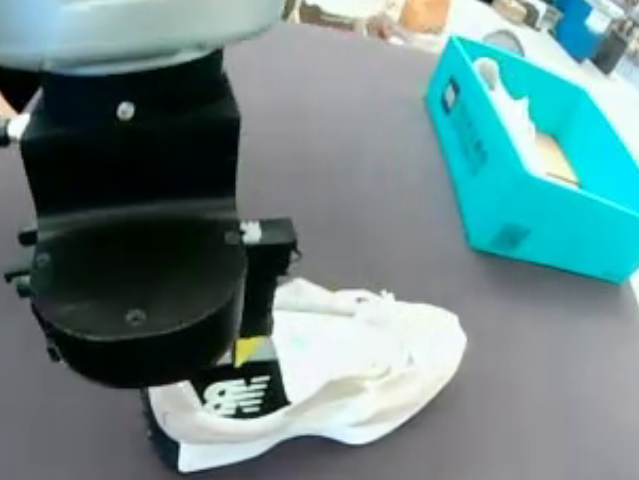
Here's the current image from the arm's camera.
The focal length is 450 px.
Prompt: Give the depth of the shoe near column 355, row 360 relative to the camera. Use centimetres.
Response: 33.5

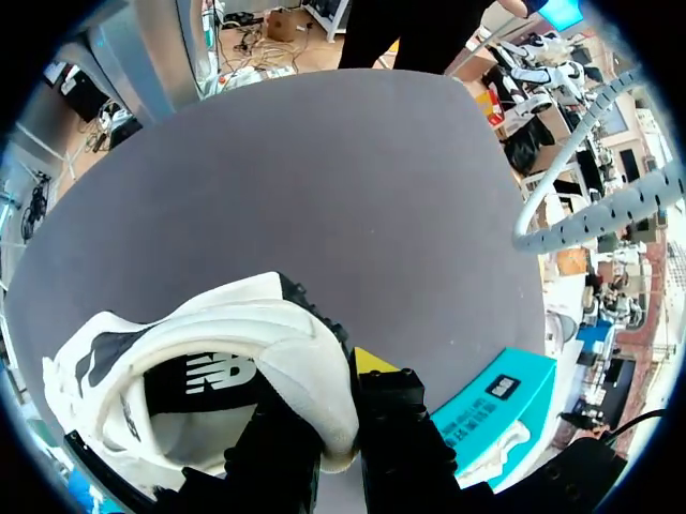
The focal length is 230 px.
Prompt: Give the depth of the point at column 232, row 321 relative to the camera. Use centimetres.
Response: 7.5

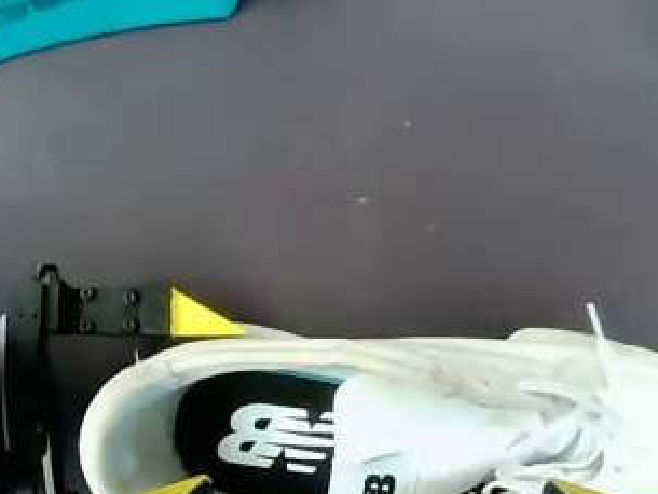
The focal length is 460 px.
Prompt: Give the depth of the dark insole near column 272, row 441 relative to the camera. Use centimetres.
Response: 18.6

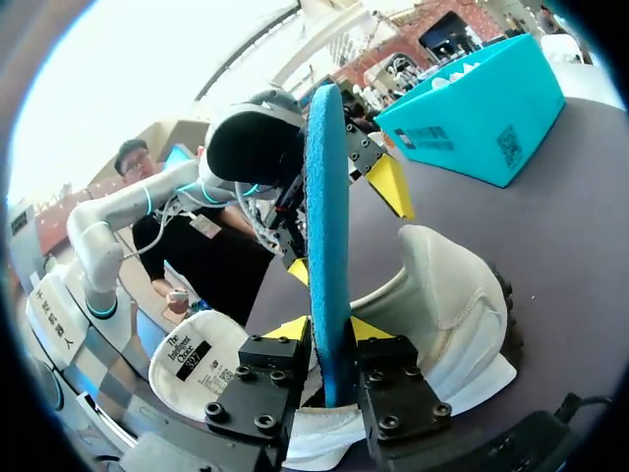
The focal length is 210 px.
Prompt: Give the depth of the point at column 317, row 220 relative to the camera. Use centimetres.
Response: 7.6

